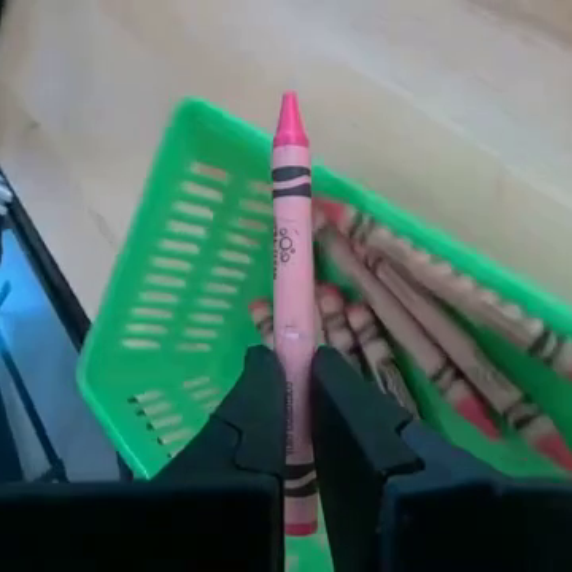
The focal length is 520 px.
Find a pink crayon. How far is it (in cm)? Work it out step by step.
Pixel: (291, 270)
Edges: (292, 92), (296, 534)
Size in pixels = √((296 − 292)² + (534 − 92)²) = 442 px
Physical size ≈ 8.9 cm
Distance = focal length × physical size ÷ size in pixels = 520 × 8.9 ÷ 442 = 10.5 cm
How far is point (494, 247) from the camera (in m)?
0.151
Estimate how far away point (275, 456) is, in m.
0.064
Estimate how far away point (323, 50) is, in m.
0.193
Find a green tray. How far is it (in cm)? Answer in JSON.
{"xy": [170, 320], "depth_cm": 19.6}
